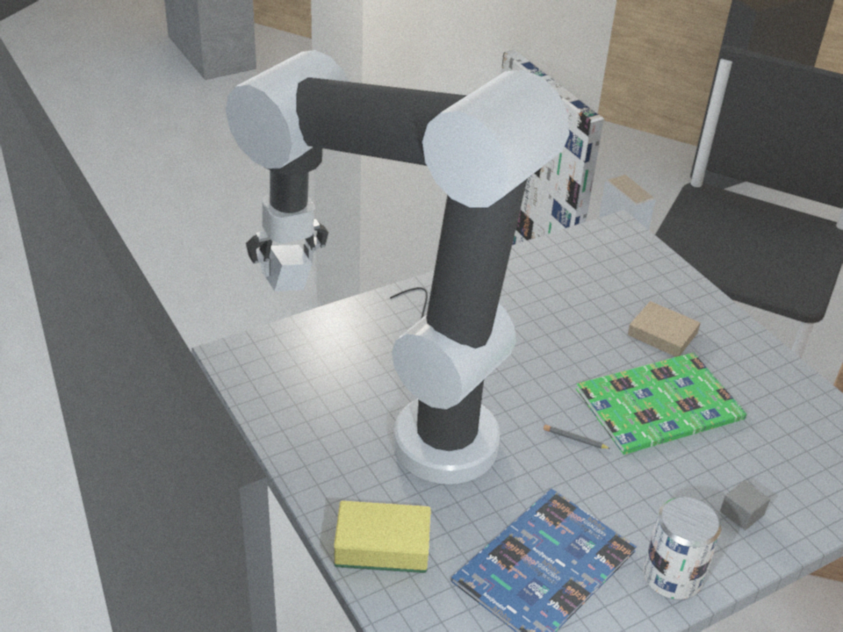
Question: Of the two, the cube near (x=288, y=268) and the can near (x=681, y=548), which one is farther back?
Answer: the cube

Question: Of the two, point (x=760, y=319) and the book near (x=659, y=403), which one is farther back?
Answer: point (x=760, y=319)

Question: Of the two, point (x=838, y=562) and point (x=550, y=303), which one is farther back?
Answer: point (x=838, y=562)

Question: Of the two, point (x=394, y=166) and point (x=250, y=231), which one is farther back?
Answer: point (x=250, y=231)

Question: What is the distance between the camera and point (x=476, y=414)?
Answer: 1.46 m

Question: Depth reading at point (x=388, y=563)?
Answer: 1.36 m

